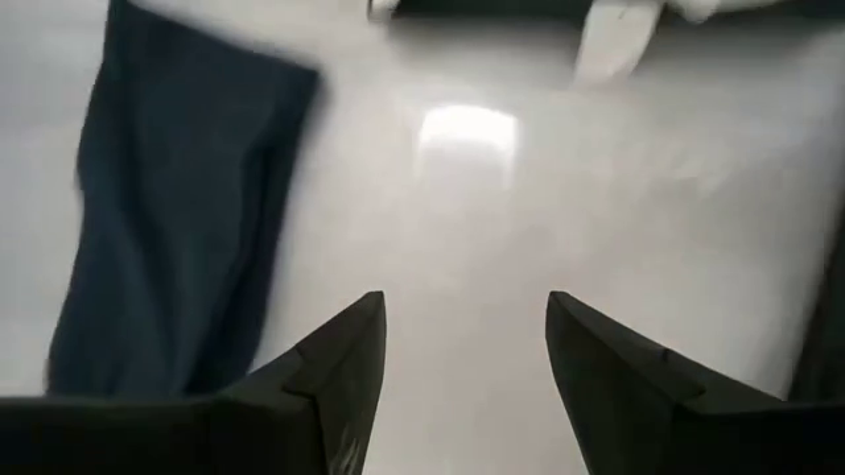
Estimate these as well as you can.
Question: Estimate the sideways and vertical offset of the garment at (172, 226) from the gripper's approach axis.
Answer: Left 8.1 inches / down 1.9 inches.

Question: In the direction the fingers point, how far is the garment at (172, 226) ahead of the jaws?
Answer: 8.3 inches.

